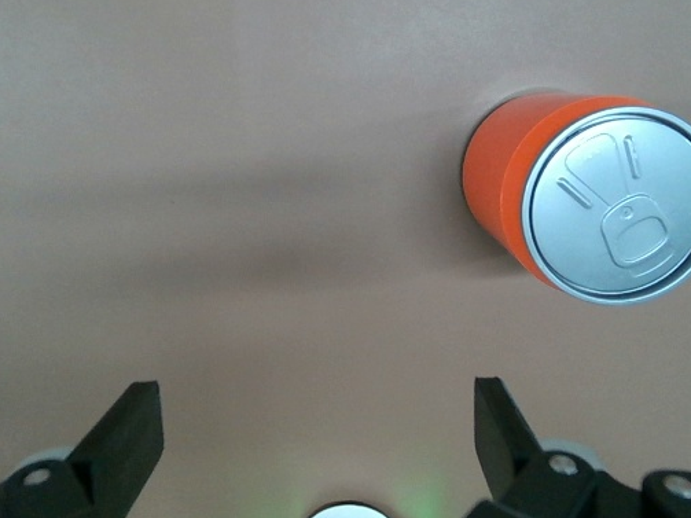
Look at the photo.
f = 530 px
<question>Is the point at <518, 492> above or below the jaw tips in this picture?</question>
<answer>below</answer>
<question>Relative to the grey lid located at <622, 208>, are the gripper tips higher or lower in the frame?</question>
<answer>lower</answer>
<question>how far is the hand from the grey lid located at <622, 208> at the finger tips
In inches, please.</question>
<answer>13.8</answer>
